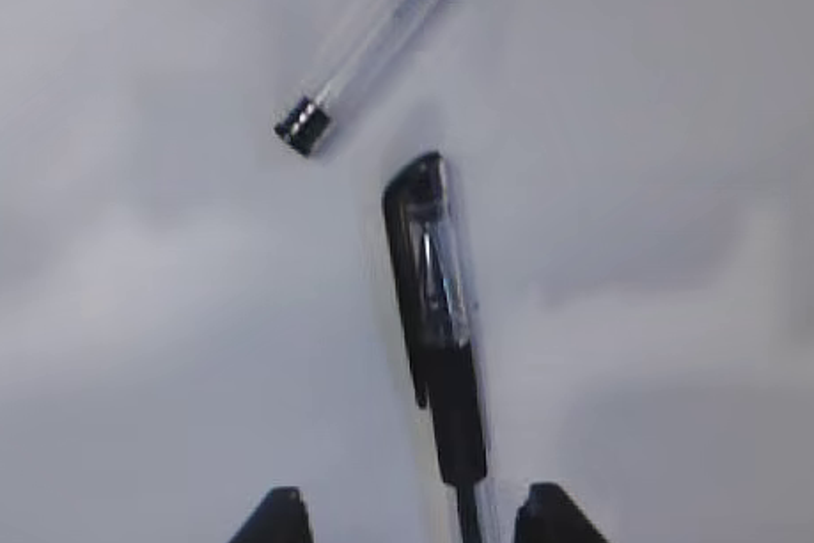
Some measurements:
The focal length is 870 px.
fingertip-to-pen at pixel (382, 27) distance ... 93 mm
